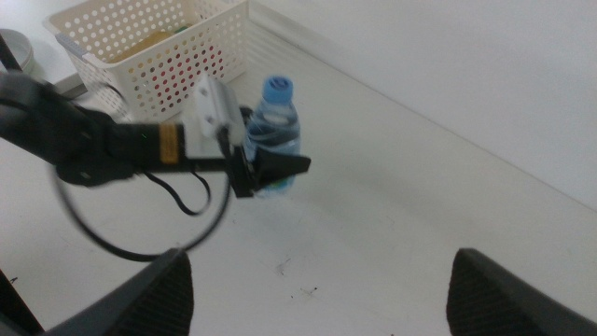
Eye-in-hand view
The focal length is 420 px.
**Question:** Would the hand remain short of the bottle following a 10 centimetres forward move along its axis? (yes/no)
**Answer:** Yes

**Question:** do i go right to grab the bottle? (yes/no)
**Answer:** No

